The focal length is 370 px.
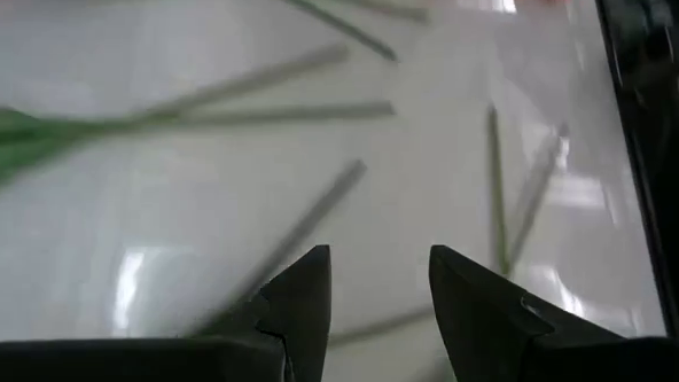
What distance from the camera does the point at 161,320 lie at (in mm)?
188

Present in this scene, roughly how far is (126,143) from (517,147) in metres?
0.27

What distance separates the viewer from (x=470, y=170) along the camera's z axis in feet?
0.89

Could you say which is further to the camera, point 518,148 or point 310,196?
point 518,148

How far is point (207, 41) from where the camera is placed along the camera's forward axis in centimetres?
24.4

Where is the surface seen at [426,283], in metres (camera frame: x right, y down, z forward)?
(0.055, 0.059, 0.233)

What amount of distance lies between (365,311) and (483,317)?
0.15m

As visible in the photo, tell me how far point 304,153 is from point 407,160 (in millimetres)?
72

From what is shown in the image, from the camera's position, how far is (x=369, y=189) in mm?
243

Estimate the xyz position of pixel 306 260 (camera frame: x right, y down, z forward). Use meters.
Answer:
(-0.008, 0.018, 0.094)

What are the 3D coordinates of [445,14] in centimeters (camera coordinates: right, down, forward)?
(8.9, -14.8, 31.2)

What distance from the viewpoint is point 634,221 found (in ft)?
0.98

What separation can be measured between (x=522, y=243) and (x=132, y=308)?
0.817ft

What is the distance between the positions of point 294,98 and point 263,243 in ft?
0.33

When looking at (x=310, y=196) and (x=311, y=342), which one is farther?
(x=310, y=196)

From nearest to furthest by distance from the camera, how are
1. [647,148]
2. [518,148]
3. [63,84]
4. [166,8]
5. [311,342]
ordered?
[311,342] < [63,84] < [166,8] < [518,148] < [647,148]

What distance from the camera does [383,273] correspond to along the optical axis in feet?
0.75

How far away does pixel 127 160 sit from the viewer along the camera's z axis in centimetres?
20.8

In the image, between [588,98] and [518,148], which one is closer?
[518,148]

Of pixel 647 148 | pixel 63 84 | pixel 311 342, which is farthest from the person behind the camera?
pixel 647 148

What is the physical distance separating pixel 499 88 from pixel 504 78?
0.01 m

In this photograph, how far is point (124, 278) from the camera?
190 mm

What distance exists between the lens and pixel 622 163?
0.32 meters
